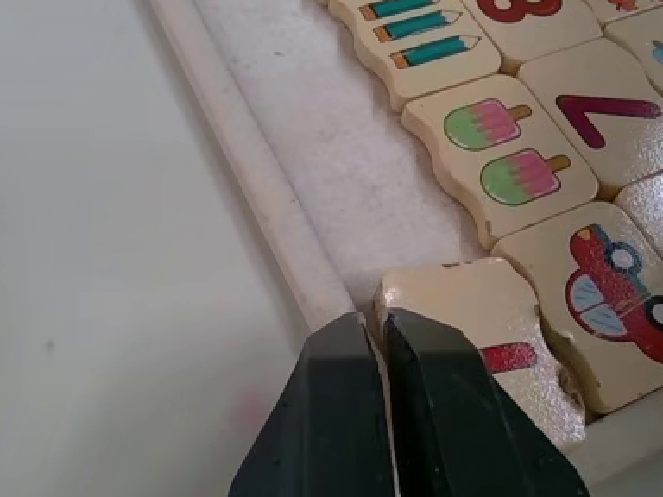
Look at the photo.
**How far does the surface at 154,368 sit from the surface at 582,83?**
Approximately 10.7 cm.

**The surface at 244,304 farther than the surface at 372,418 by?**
Approximately 5.1 cm.

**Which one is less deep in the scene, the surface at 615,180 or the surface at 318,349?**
The surface at 318,349.

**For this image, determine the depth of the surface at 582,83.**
Approximately 15.0 cm.

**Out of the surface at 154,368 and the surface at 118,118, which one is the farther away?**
The surface at 118,118.

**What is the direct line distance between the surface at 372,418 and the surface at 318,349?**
Approximately 1.8 cm.

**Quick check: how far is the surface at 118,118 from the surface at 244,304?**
Approximately 5.0 cm.

